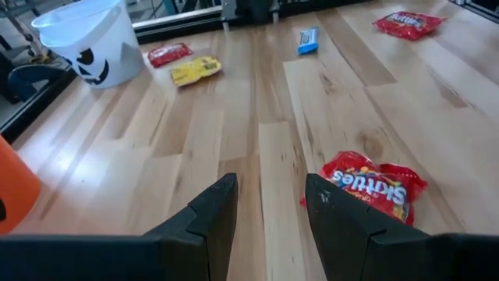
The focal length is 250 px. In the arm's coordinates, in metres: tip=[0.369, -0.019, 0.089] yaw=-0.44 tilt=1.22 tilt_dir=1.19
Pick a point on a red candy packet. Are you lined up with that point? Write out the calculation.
Red candy packet: pixel (385, 184)
Spot straight below the gripper: (293, 279)
Error right in the picture ≈ 0.081 m
Error up in the picture ≈ 0.057 m
Picture right, in the arm's axes = (cos(yaw), sin(yaw)) = (cos(-0.44), sin(-0.44)) = (0.905, -0.426)
Picture up, in the arm's axes = (-sin(yaw), cos(yaw)) = (0.426, 0.905)
Move = error right × picture right + error up × picture up = 0.081 × (0.905, -0.426) + 0.057 × (0.426, 0.905) = (0.098, 0.017) m
New position = tip + move = (0.369, -0.019) + (0.098, 0.017) = (0.467, -0.002) m
Distance to move = √(0.098² + 0.017²) = 0.099 m
Lined up (within 0.02 m)? 0.099 ≥ 0.02, so no
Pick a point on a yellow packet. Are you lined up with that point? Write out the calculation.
Yellow packet: pixel (201, 67)
Spot straight below the gripper: (293, 279)
Error right in the picture ≈ -0.107 m
Error up in the picture ≈ 0.329 m
Picture right, in the arm's axes = (cos(yaw), sin(yaw)) = (cos(-0.44), sin(-0.44)) = (0.905, -0.426)
Picture up, in the arm's axes = (-sin(yaw), cos(yaw)) = (0.426, 0.905)
Move = error right × picture right + error up × picture up = -0.107 × (0.905, -0.426) + 0.329 × (0.426, 0.905) = (0.043, 0.343) m
New position = tip + move = (0.369, -0.019) + (0.043, 0.343) = (0.412, 0.324) m
Distance to move = √(0.043² + 0.343²) = 0.346 m
Lined up (within 0.02 m)? 0.346 ≥ 0.02, so no
